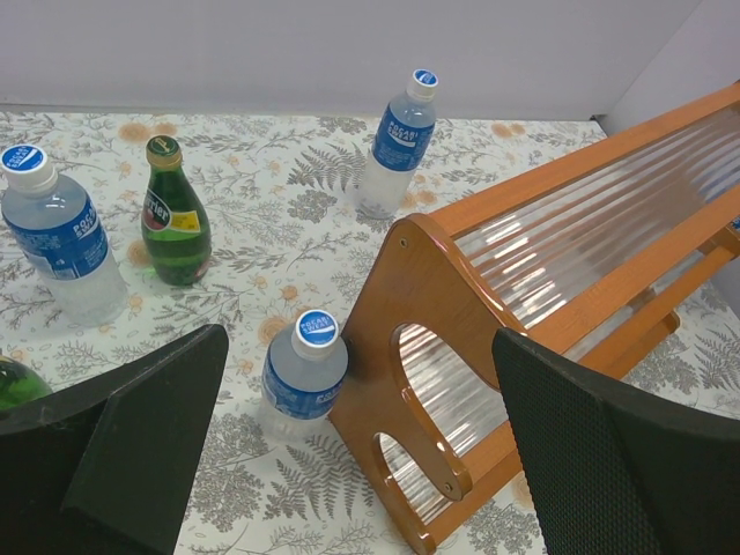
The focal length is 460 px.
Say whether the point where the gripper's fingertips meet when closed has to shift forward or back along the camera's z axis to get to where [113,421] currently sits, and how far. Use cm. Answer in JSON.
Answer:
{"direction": "back", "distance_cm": 6.5}

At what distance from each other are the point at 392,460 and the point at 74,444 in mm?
433

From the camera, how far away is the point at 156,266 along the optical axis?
48.2cm

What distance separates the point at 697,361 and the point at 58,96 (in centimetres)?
98.3

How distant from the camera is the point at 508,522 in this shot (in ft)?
1.53

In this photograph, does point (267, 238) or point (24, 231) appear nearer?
point (24, 231)

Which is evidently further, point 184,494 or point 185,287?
point 185,287

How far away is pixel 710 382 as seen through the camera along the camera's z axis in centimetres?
63.3

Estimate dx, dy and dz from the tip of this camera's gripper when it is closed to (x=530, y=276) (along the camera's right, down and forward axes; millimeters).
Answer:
(100, -21, 114)

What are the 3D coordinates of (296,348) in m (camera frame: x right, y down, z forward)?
(-0.043, 0.045, 0.306)

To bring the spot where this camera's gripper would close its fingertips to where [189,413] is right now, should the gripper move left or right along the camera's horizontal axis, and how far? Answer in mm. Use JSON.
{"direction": "left", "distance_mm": 44}

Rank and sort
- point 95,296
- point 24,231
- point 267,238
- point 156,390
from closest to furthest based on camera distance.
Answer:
point 156,390, point 24,231, point 95,296, point 267,238

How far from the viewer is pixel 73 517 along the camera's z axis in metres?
0.07

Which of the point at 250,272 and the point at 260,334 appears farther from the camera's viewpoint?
the point at 250,272

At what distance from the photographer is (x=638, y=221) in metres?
0.32

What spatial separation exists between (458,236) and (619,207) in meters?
0.14

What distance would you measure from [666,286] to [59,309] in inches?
25.81

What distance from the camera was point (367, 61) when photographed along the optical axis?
706mm

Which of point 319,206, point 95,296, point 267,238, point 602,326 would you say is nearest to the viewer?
point 95,296

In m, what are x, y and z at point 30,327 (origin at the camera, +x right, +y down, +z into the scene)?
(-0.335, 0.047, 0.455)

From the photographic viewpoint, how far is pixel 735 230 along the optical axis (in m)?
0.54

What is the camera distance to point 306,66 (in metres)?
0.69

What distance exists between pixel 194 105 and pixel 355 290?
389mm

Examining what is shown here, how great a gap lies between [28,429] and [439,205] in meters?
0.66

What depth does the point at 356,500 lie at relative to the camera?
44.4cm

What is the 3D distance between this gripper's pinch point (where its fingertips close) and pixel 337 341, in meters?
0.19

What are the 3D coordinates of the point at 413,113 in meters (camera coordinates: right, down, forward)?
(0.059, -0.189, 0.509)
